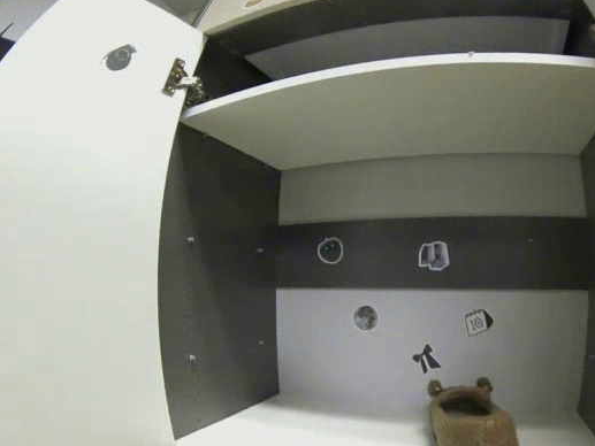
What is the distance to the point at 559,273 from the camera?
413 millimetres

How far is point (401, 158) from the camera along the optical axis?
0.576m

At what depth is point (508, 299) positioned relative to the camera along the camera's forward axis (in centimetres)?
44.0

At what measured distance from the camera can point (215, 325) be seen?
47.5 cm

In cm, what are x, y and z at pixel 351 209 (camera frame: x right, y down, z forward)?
(8.6, -2.5, 59.1)

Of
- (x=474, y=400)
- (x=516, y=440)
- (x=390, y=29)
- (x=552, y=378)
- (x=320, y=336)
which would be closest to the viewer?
(x=516, y=440)

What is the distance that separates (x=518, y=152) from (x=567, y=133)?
10.0cm

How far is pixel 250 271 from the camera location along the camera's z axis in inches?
22.32

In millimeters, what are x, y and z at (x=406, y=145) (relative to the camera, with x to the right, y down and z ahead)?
(155, -136, 525)

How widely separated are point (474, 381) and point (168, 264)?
1.477ft

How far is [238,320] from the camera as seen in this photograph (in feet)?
1.707

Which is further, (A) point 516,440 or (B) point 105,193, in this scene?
(B) point 105,193

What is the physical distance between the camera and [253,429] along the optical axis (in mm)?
408

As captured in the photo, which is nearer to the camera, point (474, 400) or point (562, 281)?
point (474, 400)

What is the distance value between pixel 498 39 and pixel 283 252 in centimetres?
52.8

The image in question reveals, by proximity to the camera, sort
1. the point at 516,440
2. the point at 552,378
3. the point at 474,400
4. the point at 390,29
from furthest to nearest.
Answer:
the point at 390,29 → the point at 552,378 → the point at 474,400 → the point at 516,440

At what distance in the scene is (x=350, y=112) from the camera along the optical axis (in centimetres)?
44.4

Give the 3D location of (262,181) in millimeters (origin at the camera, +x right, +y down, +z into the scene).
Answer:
(-61, -82, 628)

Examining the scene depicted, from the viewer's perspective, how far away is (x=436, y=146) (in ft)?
1.695

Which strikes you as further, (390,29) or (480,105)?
(390,29)

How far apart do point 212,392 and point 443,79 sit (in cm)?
50.9

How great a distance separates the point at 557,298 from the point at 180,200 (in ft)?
1.724

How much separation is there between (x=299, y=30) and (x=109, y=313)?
482 millimetres
